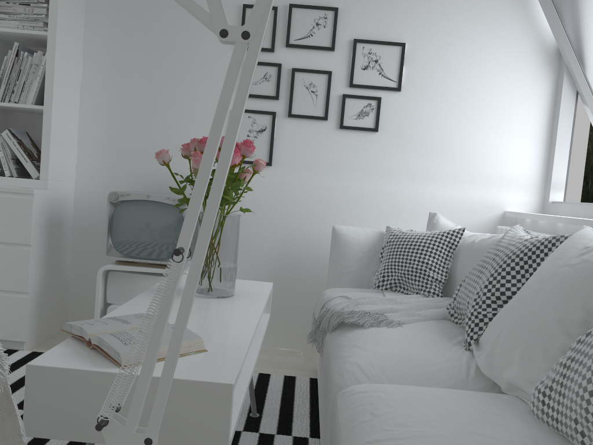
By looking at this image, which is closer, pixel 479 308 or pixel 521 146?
pixel 479 308

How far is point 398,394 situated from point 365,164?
71.1 inches

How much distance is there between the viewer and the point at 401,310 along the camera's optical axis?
2042mm

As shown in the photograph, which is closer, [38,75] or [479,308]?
[479,308]

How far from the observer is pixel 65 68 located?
2.74 metres

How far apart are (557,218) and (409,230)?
67 centimetres

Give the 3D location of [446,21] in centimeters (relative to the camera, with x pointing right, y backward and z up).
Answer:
(84, -287, 112)

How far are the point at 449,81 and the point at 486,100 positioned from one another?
0.24m

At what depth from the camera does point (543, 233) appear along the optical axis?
236 centimetres

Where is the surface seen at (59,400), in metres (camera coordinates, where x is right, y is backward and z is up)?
(-0.51, -1.11, -0.38)

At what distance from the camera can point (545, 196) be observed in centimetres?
290

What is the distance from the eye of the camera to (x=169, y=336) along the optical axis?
1.28 m

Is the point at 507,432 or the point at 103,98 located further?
the point at 103,98

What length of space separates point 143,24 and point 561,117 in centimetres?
239

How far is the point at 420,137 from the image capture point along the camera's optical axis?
291 centimetres

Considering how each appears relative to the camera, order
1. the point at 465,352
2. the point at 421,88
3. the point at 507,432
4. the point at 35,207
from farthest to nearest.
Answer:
the point at 421,88, the point at 35,207, the point at 465,352, the point at 507,432

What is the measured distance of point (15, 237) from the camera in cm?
256

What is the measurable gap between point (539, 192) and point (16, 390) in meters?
2.80

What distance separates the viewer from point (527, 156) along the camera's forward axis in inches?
114

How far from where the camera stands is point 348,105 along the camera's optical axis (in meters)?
2.90

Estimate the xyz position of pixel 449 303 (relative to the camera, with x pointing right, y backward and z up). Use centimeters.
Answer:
(65, -216, -34)

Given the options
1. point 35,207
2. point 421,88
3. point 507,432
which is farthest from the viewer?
point 421,88

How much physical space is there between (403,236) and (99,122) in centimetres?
183
